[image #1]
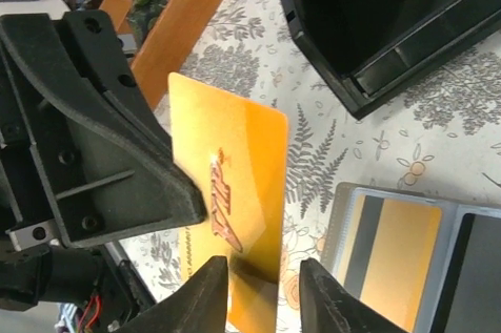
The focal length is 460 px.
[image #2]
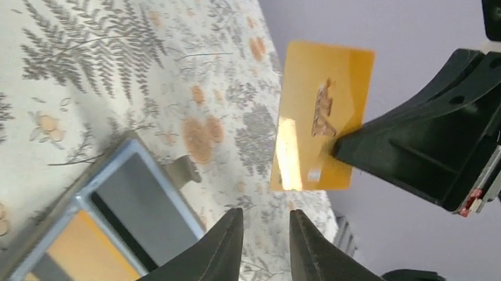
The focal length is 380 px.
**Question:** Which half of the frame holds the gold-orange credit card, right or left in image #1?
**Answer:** right

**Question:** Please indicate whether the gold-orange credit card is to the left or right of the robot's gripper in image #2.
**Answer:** right

